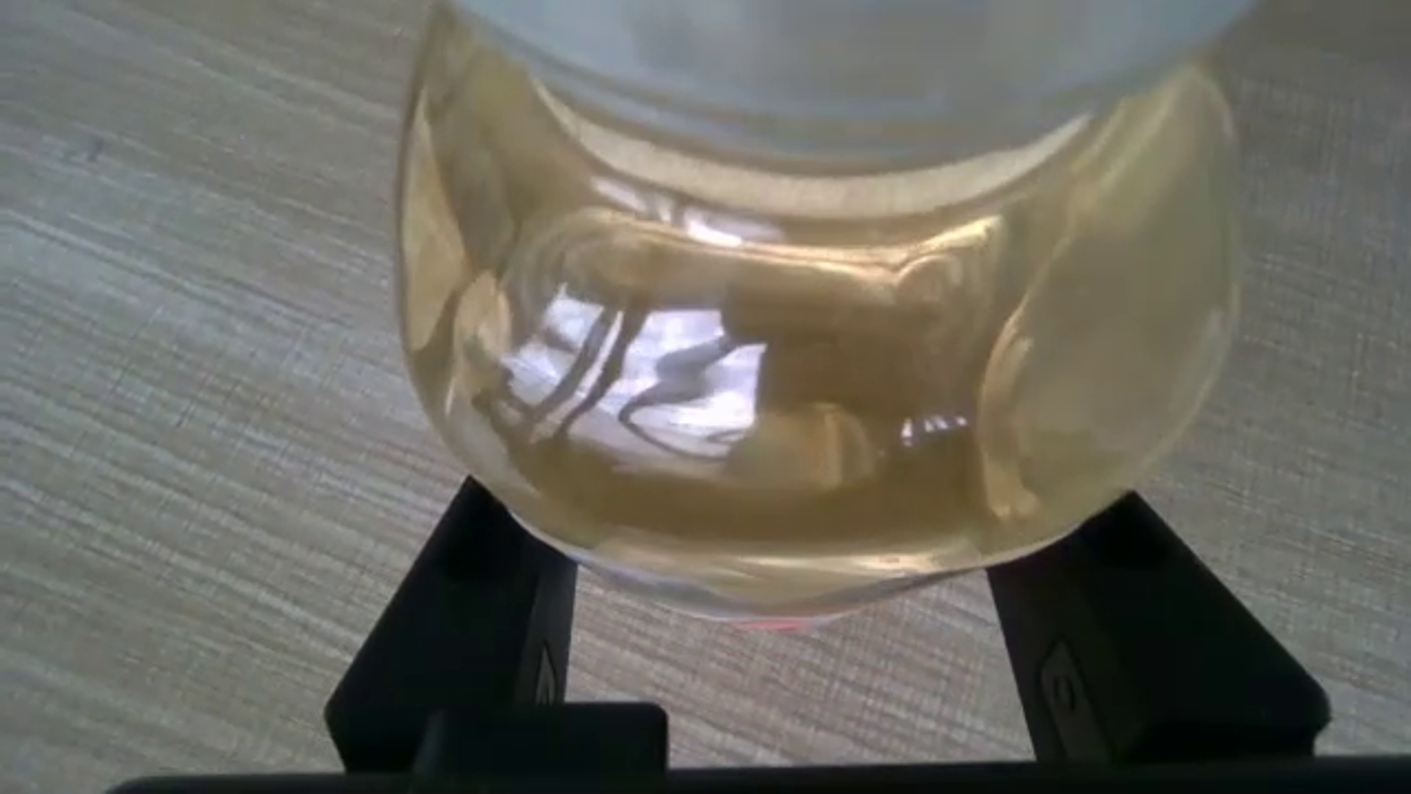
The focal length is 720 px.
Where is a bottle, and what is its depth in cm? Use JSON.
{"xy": [913, 153], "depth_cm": 21.6}
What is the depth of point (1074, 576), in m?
0.078
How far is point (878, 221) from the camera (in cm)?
20.6
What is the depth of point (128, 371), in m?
0.197
